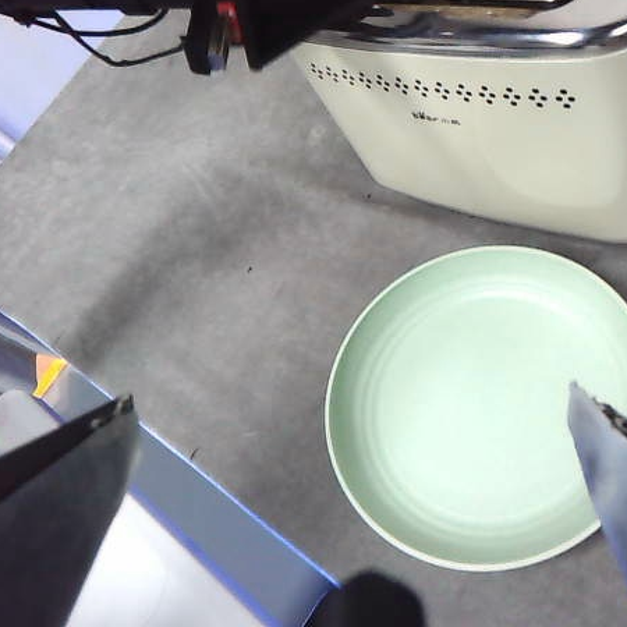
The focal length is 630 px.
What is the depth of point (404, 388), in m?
0.418
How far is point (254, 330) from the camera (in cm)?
50.0
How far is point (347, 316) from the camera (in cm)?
46.7
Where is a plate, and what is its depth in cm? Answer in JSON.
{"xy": [453, 453], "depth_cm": 38.5}
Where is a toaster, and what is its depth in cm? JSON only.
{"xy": [574, 110], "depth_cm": 30.2}
